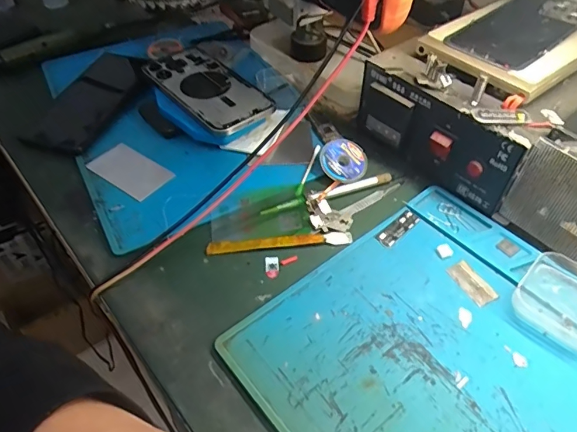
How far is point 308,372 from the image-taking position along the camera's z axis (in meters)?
0.304

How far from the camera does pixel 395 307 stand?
0.339 meters

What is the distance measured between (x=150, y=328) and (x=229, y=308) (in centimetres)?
5.9

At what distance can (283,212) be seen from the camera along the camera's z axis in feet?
1.317

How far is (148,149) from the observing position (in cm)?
45.9

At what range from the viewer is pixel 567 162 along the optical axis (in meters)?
0.325

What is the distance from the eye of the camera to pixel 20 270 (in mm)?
1131

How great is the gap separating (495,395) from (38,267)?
1140 millimetres

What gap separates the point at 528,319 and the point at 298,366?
169 mm

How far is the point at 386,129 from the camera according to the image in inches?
16.83

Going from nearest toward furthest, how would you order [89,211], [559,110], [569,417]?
[569,417]
[559,110]
[89,211]

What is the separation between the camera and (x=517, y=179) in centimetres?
36.1

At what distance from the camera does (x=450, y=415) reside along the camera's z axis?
0.286m

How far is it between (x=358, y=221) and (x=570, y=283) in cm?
16.8

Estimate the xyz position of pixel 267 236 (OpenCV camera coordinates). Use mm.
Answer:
(-18, 17, 386)

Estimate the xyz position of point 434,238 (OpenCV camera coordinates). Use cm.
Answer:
(12.3, 1.9, 38.2)

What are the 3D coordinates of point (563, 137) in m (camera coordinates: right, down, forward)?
(0.208, -0.059, 0.344)

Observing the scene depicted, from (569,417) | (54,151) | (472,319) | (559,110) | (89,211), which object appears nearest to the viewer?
(569,417)

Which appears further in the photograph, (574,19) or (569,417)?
(574,19)

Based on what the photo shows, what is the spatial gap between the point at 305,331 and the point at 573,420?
0.176 meters

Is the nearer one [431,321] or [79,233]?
[431,321]

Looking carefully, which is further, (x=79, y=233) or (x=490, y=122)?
(x=79, y=233)

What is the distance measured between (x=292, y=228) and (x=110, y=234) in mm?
157
